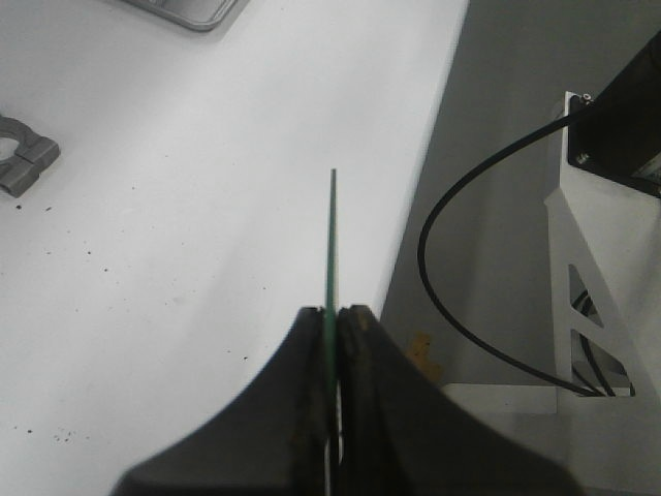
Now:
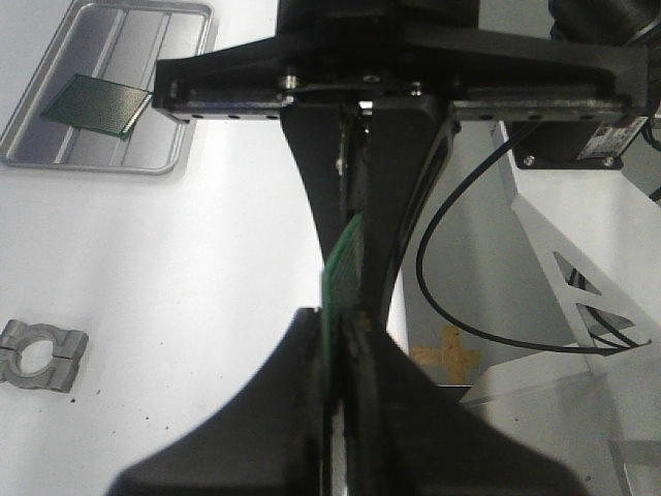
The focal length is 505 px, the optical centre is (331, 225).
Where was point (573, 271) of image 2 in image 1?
[584, 292]
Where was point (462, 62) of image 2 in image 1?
moved
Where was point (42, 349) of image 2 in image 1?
[7, 146]
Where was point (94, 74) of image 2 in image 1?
out of view
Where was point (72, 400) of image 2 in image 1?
[18, 206]
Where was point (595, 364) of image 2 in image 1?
[565, 401]
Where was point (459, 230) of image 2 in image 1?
[466, 248]
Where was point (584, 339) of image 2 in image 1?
[564, 371]
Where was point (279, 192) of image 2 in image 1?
[311, 94]
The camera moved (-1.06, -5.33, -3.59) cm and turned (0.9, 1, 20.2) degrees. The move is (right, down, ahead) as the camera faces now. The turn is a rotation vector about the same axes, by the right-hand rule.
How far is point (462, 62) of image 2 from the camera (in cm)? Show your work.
Same point in image 1: it moved, so can't triangulate
Depth ≈ 15.0 cm
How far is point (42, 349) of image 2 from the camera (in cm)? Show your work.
Same point in image 1: (7, 146)
Lens distortion: small
Without the rotation = (7, 146) rotated by (-0.9, -1, -20.2) degrees = (-11, 273)
Parallax in y = 273 - 349 = -76 px
Pixels from centre = 273 - 225 = 48 px
Depth = (focal length × move down - pixels from centre × move ahead) / parallax = (505 × (-5.33) - 48 × (-3.59)) / (-76) = (-2691.65 - (-172.32)) / (-76) = -2519.33 / (-76) = 33.1 cm
